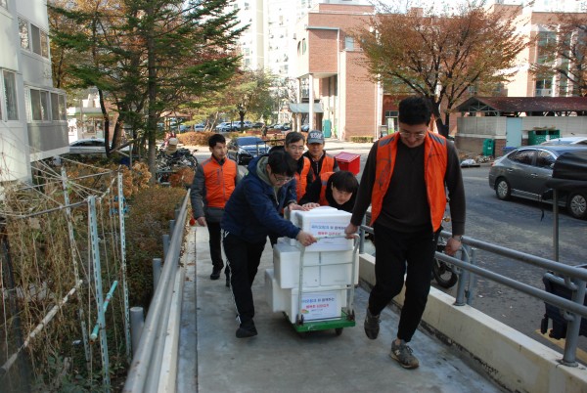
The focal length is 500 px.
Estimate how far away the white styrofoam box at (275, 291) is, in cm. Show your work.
Edge pixels: (271, 269), (279, 312)
Actual span ≈ 36.9 cm
Span in the image = √((279 − 271)² + (312 − 269)²) = 44 px
Distance = focal length × actual span ÷ span in the image = 500 × 36.9 ÷ 44 = 419.3 cm
